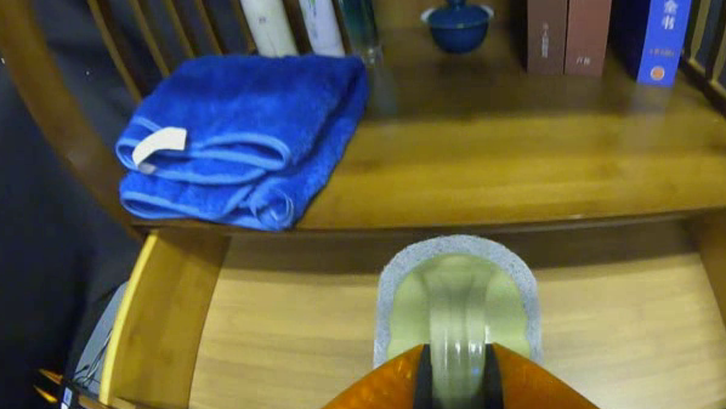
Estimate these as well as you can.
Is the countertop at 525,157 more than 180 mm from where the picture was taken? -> Yep
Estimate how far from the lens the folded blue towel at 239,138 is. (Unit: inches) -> 10.2 in
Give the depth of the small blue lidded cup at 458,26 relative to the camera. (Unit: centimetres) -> 34.7 cm
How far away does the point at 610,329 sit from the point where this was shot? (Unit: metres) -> 0.258 m
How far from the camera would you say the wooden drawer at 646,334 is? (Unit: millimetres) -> 242 mm
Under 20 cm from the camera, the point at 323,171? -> Nope
